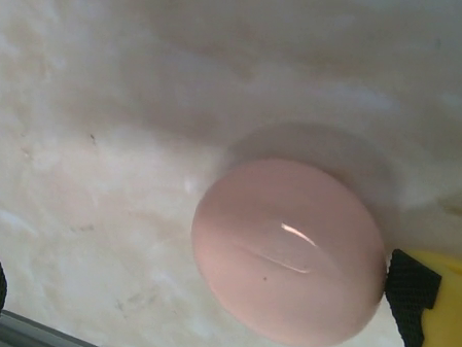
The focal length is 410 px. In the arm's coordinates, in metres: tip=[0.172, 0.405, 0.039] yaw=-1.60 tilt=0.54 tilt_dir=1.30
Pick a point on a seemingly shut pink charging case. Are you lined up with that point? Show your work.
Seemingly shut pink charging case: pixel (289, 249)
Spot straight below the gripper: (230, 231)
Error right in the picture ≈ 0.016 m
Error up in the picture ≈ -0.001 m
Picture right, in the arm's axes = (cos(yaw), sin(yaw)) = (cos(-1.60), sin(-1.60)) = (-0.029, -1.000)
Picture up, in the arm's axes = (-sin(yaw), cos(yaw)) = (1.000, -0.029)
Move = error right × picture right + error up × picture up = 0.016 × (-0.029, -1.000) + (-0.001) × (1.000, -0.029) = (-0.001, -0.016) m
New position = tip + move = (0.172, 0.405) + (-0.001, -0.016) = (0.171, 0.389) m
Length of the move = √((-0.001)² + (-0.016)²) = 0.016 m
Lined up (within 0.02 m)? 0.016 < 0.02, so yes
